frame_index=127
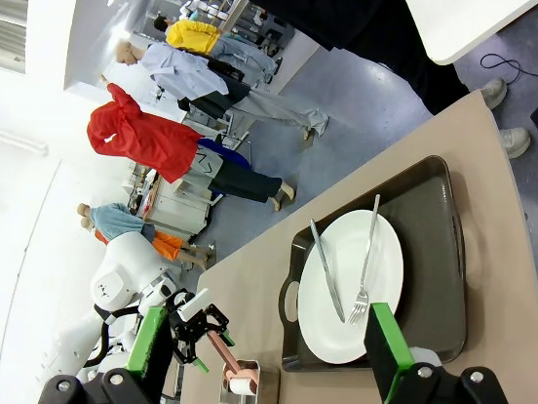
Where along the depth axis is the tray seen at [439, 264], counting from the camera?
Approximately 0.4 meters.
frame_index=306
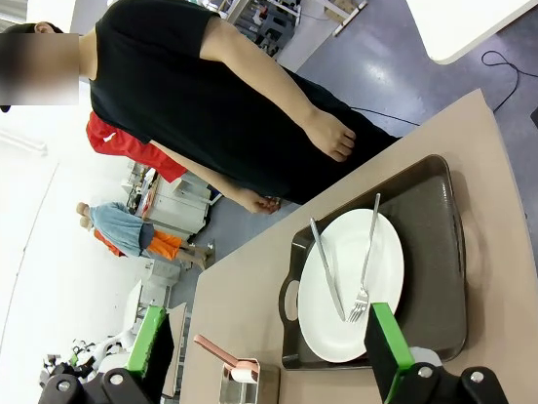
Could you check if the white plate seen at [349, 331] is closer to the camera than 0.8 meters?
yes
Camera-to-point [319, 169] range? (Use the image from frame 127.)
It's about 2.5 meters away.
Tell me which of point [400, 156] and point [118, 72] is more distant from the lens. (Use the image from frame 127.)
Point [118, 72] is further.
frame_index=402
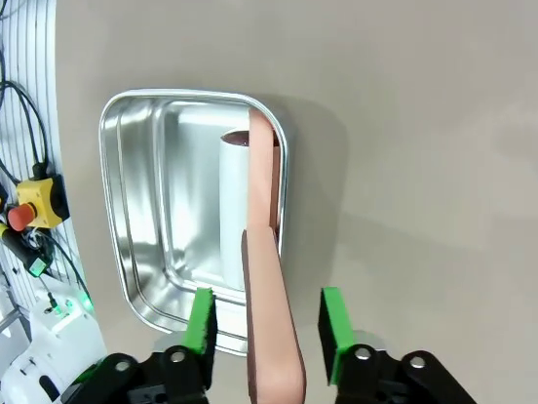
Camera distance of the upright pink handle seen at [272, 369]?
Looks like 0.1 meters.
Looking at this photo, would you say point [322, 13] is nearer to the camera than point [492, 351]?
yes
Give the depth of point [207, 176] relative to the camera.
The camera is 0.3 meters from point [207, 176].
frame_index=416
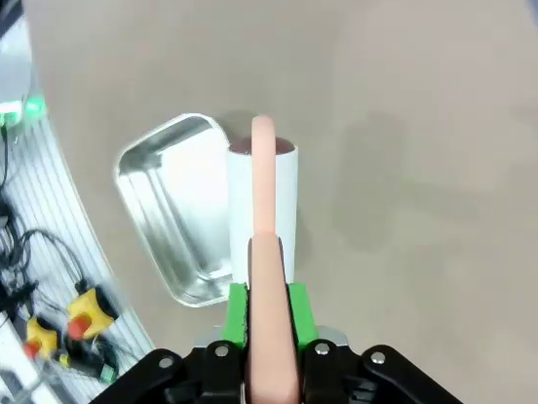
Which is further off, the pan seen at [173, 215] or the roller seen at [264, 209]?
My answer is the pan.
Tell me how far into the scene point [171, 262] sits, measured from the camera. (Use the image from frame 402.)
About 0.3 meters.
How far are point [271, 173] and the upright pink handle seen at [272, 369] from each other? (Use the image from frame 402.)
Just about 0.1 meters.
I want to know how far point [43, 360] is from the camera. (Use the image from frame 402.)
0.5 meters, roughly.
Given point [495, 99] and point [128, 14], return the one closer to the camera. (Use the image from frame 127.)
The closer one is point [495, 99].
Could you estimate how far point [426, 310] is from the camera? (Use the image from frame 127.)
Point [426, 310] sits about 0.4 meters away.
